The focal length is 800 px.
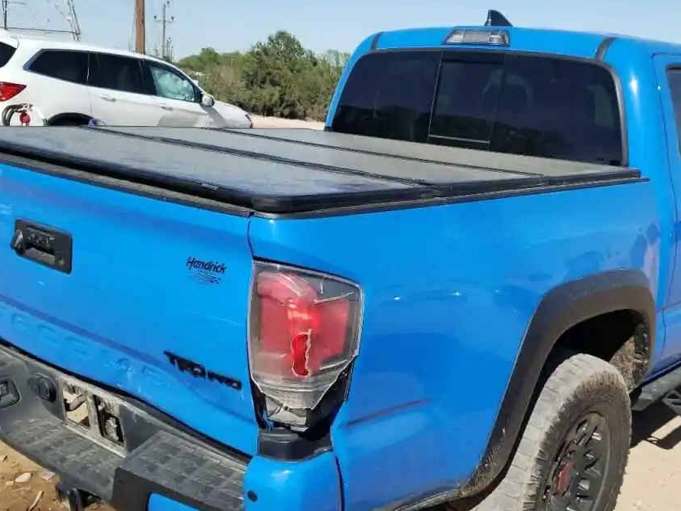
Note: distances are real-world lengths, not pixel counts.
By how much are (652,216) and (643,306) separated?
1.18ft

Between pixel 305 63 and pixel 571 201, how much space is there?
3445cm

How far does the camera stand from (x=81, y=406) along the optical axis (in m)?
2.72

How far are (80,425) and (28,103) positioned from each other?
30.6 feet

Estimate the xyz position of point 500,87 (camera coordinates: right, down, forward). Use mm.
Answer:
(758, -792, 3782)

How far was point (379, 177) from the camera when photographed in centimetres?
245

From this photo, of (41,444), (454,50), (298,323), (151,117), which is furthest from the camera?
(151,117)

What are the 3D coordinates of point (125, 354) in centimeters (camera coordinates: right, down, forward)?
(-62, 28, 234)

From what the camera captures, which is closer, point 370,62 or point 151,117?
point 370,62

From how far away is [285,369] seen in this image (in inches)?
74.2

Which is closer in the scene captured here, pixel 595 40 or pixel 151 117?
pixel 595 40

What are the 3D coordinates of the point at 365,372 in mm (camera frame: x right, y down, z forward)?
(62, 289, 1958)

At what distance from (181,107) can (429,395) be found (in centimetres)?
1165

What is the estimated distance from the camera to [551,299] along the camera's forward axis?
98.2 inches

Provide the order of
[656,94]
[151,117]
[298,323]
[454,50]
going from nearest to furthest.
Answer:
[298,323] < [656,94] < [454,50] < [151,117]

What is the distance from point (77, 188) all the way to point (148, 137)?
3.89 ft

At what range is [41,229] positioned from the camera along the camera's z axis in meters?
2.49

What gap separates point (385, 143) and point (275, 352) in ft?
7.39

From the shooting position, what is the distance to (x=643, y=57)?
3387mm

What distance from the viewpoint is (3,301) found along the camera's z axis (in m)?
2.81

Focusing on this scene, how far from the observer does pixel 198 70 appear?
53354mm

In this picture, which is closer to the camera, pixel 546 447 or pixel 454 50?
pixel 546 447

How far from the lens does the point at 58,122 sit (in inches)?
449
